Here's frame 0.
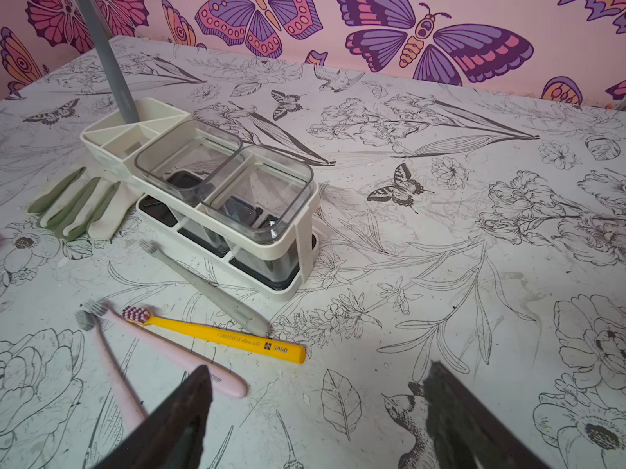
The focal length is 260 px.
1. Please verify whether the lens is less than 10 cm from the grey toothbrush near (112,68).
No.
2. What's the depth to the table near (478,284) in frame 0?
Approximately 28.2 cm.
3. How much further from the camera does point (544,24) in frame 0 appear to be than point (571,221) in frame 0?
It's 11.2 cm deeper.
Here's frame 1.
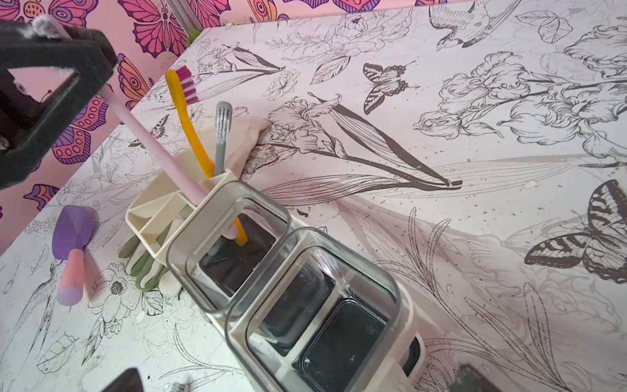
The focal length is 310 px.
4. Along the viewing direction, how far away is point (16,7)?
53.7 cm or so.
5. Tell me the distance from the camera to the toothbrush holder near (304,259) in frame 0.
Maybe 25.9 cm.
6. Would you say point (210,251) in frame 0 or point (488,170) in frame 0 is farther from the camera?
Point (488,170) in frame 0 is more distant.
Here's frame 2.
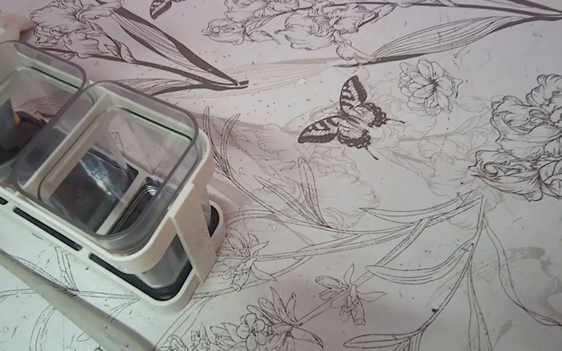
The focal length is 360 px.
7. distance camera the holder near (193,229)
I'd estimate 19.8 cm.
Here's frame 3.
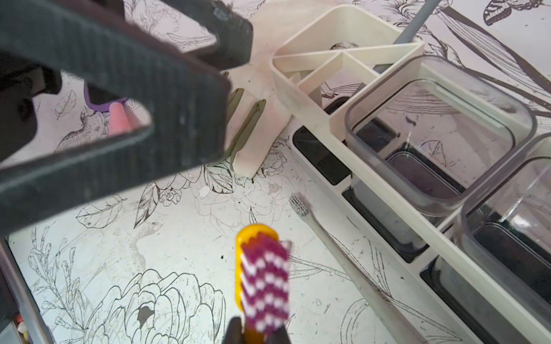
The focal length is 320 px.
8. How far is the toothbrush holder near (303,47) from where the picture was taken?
About 23.7 cm.
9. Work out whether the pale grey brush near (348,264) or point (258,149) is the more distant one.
Point (258,149), it's more distant.
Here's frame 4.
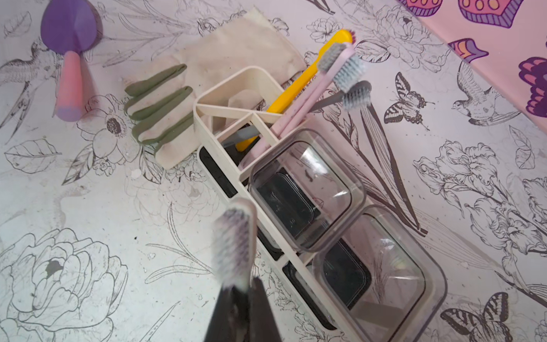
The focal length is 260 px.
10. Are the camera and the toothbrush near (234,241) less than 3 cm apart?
No.
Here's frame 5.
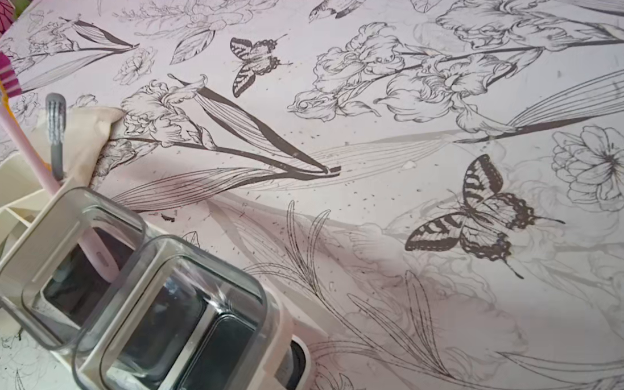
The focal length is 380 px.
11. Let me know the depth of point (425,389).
Estimated at 23.9 cm.
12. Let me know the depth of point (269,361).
I'd say 16.4 cm.
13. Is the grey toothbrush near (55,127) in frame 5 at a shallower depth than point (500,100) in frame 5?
Yes.
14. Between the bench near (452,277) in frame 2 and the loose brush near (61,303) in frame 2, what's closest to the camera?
The loose brush is closer.
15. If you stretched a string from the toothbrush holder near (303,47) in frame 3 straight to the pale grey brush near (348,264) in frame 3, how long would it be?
About 16.0 cm apart.
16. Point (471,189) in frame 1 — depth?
I'd say 28.9 cm.
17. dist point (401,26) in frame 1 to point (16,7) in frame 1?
Close to 66.0 cm.
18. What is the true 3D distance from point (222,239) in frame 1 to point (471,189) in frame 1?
Somewhere around 22.2 cm.
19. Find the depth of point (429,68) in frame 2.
Around 37.4 cm.
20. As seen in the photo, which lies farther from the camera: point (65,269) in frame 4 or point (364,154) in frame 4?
Point (364,154) in frame 4 is the more distant one.
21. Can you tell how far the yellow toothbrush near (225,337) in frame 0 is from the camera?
Looks like 25.1 cm.
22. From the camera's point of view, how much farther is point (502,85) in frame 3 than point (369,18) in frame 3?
8.4 cm, approximately.
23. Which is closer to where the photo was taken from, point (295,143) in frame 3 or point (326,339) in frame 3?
Point (326,339) in frame 3 is nearer.
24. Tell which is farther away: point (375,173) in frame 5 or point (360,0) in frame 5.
I think point (360,0) in frame 5.
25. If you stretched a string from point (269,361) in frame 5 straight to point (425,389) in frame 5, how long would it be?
That's roughly 11.7 cm.
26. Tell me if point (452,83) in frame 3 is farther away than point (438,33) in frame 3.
No.
